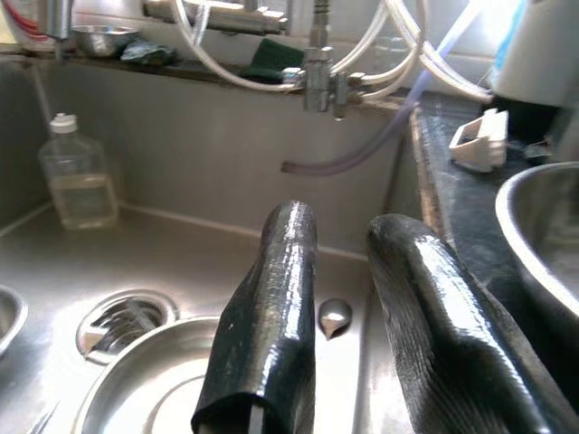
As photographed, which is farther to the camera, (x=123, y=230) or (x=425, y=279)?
(x=123, y=230)

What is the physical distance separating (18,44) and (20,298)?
0.38 metres

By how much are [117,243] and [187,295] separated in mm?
154

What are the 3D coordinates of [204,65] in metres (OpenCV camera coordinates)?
(-0.114, -0.187, 0.468)

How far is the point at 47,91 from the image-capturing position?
524mm

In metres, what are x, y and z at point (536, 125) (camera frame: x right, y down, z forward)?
(0.206, -0.071, 0.304)

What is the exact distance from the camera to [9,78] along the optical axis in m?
0.48

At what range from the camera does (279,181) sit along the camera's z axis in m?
0.50

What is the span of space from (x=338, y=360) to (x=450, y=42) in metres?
0.35

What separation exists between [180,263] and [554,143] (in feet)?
1.43

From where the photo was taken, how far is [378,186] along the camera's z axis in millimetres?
456

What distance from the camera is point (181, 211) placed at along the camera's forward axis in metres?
0.57

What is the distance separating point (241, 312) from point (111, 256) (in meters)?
0.51

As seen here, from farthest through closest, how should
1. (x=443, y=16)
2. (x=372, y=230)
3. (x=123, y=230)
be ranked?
1. (x=123, y=230)
2. (x=443, y=16)
3. (x=372, y=230)

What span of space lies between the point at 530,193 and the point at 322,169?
32.5 centimetres

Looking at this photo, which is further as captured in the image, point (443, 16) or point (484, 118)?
point (443, 16)

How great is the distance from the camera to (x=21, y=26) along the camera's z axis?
48.3 centimetres

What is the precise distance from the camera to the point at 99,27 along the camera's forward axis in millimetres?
505

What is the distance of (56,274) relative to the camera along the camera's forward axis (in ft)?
1.54

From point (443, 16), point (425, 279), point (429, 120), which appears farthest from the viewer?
point (443, 16)

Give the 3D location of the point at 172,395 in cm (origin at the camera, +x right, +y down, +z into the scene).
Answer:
(-11.3, 17.6, 33.9)

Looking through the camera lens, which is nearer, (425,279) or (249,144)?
(425,279)

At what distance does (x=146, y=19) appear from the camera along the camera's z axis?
1.628ft
